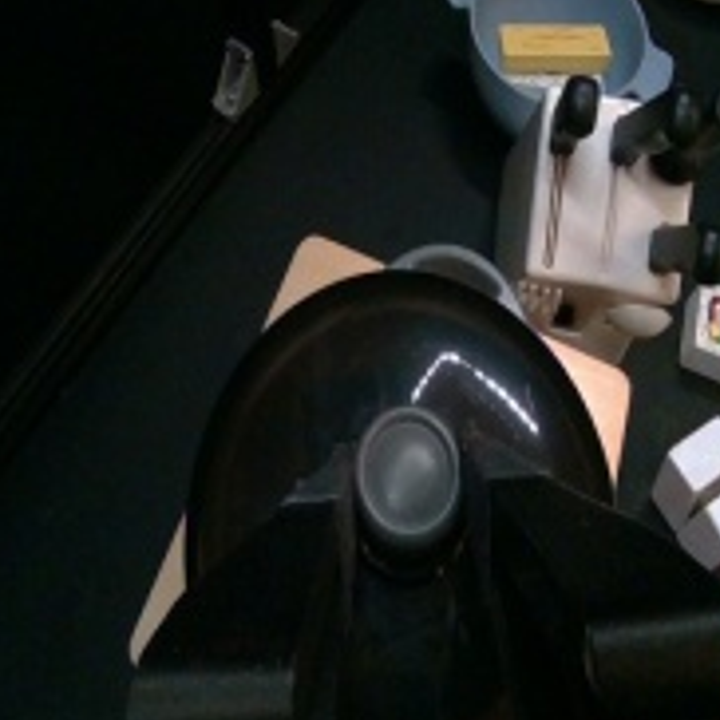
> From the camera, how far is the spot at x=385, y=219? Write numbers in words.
four hundred one millimetres
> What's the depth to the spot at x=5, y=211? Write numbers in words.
three hundred twenty-two millimetres
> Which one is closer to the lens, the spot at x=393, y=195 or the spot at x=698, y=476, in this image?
the spot at x=698, y=476
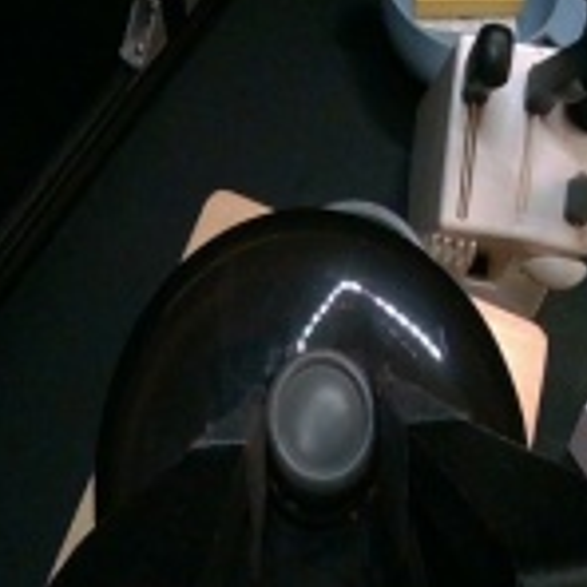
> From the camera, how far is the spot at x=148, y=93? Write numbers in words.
four hundred fifteen millimetres
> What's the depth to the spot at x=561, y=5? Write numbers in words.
three hundred seventy-eight millimetres
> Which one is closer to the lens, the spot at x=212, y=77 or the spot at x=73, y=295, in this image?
the spot at x=73, y=295
